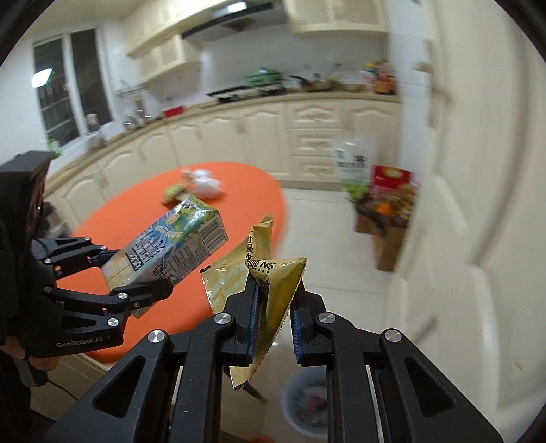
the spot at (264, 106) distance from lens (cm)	143.1
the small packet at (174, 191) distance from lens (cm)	37.6
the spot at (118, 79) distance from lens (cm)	146.4
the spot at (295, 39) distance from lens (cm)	142.6
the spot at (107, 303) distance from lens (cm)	11.2
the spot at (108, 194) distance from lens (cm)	129.6
